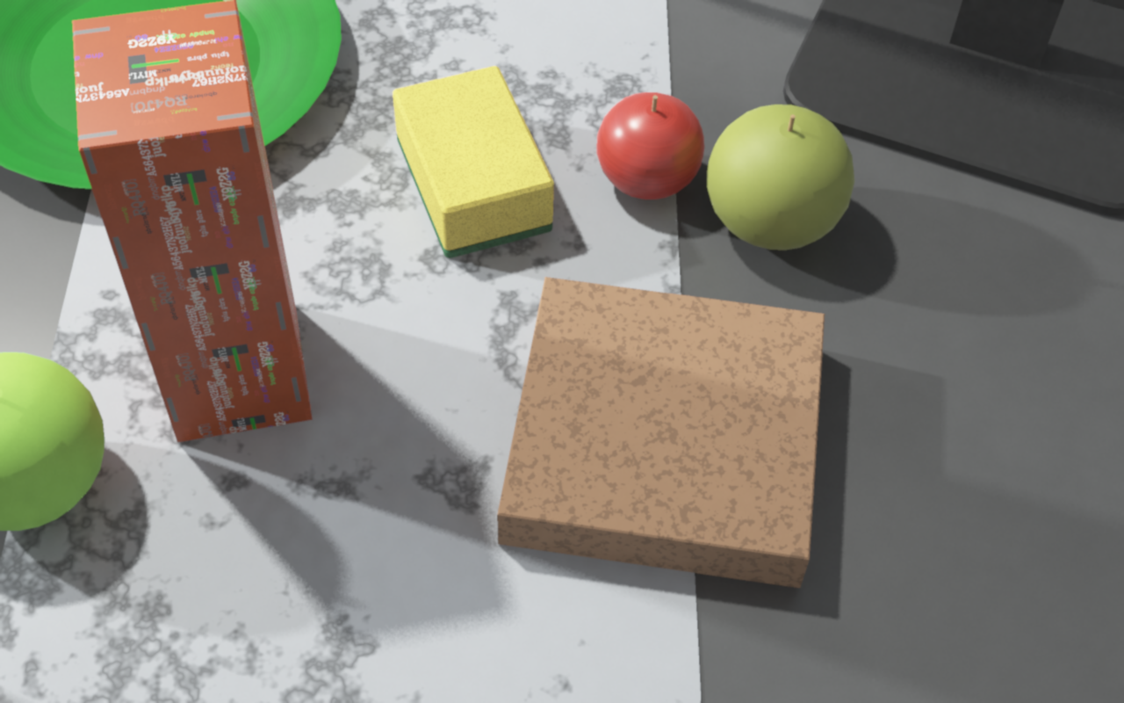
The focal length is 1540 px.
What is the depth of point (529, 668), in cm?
70.0
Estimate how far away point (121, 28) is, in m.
0.633
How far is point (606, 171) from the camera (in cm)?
84.6
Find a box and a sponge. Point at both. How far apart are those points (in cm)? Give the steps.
Box: at (191, 213), depth ≈ 63.6 cm
Sponge: at (473, 161), depth ≈ 82.7 cm
Gap in the image plane ≈ 11.5 cm
Depth gap = 82.7 - 63.6 = 19.1 cm
Straight-line distance = √(gap in the image plane² + depth gap²) = √(11.5² + 19.1²) = 22.3 cm
